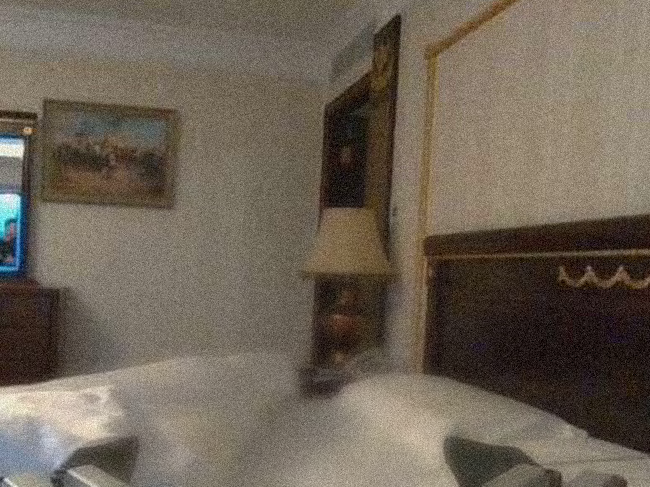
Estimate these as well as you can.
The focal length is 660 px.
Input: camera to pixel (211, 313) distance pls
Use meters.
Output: 4.05 metres
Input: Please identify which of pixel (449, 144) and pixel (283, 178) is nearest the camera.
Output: Pixel (449, 144)
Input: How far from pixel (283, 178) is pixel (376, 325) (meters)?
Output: 1.40 metres
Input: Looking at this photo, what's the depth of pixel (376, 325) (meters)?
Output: 3.20 metres
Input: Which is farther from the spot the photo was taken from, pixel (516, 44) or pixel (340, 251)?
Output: Pixel (340, 251)
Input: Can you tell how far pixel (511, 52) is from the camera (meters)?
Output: 2.29 metres
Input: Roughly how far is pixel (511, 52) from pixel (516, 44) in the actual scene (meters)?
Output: 0.03 metres
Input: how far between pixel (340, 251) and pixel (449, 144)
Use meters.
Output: 0.63 metres
